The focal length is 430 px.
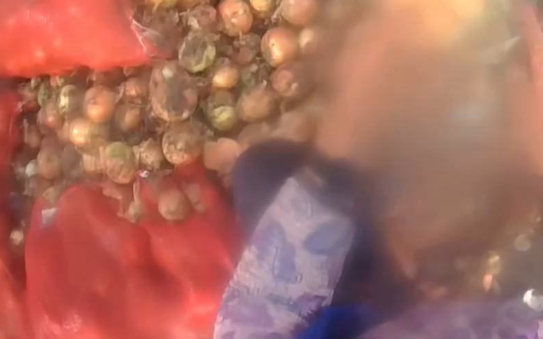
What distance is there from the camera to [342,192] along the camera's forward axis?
417 mm

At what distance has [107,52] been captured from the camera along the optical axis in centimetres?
82.1

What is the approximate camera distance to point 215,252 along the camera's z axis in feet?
2.525

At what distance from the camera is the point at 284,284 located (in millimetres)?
398

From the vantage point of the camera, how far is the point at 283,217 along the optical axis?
40.9 centimetres

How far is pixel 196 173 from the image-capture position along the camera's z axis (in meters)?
0.823

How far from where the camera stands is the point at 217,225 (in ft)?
2.576

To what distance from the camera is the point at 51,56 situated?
877 millimetres

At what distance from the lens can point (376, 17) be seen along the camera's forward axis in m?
0.795
